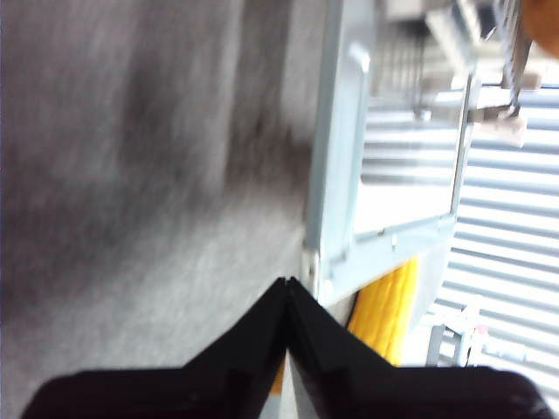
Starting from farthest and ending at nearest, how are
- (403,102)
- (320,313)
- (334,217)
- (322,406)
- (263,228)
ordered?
1. (403,102)
2. (263,228)
3. (334,217)
4. (320,313)
5. (322,406)

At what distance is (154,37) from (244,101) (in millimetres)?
48

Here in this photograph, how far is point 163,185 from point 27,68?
5.3cm

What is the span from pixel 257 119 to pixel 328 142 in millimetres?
58

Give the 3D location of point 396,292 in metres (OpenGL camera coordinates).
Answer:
(0.087, -0.065, -0.312)

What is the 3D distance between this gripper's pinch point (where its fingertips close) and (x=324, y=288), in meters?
0.016

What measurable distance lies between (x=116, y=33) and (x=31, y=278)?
7.1cm

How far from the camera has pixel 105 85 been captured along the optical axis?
0.113 m

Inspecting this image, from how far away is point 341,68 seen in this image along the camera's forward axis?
0.124m

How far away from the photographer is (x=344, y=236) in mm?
144

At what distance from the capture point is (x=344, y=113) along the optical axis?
5.10 inches

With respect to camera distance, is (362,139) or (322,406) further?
(362,139)

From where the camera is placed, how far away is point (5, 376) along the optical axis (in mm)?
103

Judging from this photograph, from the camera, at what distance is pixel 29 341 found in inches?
4.20

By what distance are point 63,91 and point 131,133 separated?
23mm

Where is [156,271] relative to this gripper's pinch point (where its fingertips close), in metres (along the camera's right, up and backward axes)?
(-0.047, 0.008, -0.018)

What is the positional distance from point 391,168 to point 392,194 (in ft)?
0.085

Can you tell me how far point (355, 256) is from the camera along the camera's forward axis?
0.526 ft

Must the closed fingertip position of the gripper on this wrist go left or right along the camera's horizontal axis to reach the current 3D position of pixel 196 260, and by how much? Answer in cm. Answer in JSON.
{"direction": "left", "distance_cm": 3.7}

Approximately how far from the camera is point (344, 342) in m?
0.088

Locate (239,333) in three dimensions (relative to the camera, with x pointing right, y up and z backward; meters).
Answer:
(-0.011, -0.029, -0.093)

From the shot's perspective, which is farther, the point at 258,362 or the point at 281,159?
the point at 281,159

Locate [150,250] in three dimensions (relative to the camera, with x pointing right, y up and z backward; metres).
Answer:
(-0.047, -0.014, -0.137)

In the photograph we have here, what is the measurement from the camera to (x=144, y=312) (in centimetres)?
13.9

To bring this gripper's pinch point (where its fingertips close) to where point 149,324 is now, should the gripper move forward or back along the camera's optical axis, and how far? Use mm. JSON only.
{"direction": "forward", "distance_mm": 19}

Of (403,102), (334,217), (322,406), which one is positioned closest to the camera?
(322,406)
